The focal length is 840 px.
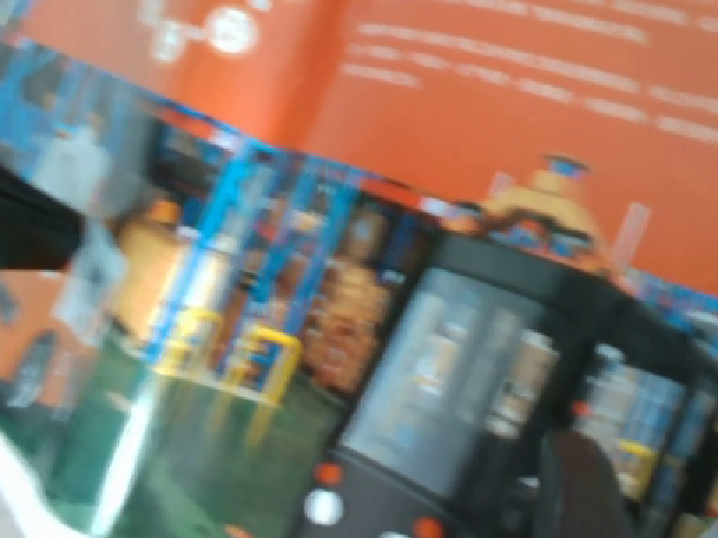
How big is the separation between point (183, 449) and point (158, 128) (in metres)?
0.106

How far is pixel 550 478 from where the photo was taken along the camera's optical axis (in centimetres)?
10.2

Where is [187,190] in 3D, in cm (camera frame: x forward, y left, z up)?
(27.1, 5.5, 2.5)

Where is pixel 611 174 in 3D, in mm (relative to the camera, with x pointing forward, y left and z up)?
(210, -63, 23)

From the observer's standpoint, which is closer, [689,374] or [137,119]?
[689,374]

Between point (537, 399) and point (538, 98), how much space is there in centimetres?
8.4

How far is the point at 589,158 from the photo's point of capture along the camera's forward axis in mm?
216

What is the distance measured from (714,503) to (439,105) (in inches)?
5.11

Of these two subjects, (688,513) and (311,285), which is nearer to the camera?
(688,513)

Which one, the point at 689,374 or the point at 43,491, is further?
the point at 43,491

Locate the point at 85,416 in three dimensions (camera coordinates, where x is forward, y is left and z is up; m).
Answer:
(0.286, 0.091, -0.049)

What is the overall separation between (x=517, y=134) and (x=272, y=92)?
83 mm

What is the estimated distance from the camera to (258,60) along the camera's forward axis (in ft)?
0.883

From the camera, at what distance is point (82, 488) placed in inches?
10.98

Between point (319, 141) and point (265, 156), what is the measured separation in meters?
0.018

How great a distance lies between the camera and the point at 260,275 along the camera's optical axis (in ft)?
0.857

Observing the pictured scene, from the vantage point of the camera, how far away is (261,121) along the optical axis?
0.269m

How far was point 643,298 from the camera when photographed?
19.7 cm

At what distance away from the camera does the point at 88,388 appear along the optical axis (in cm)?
28.8

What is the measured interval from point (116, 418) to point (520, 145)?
0.156 meters

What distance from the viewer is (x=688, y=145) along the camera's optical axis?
0.654 ft
